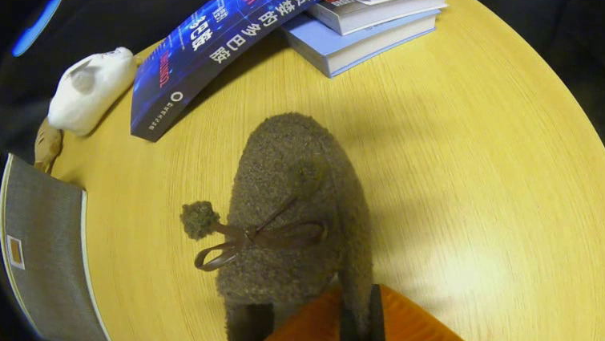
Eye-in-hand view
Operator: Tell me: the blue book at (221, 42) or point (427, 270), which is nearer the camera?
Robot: point (427, 270)
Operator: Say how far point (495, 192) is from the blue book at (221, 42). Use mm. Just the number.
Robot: 299
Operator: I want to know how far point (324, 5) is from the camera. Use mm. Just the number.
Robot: 224
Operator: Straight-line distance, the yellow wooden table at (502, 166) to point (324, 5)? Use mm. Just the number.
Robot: 249
